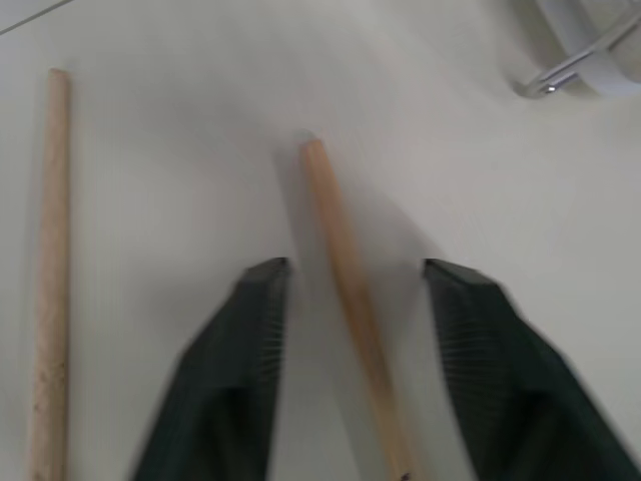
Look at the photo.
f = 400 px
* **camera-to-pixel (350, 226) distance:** 104 millimetres.
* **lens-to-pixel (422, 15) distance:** 118 millimetres.
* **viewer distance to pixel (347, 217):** 105 millimetres.
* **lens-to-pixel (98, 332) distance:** 101 millimetres.
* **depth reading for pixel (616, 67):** 98 millimetres.
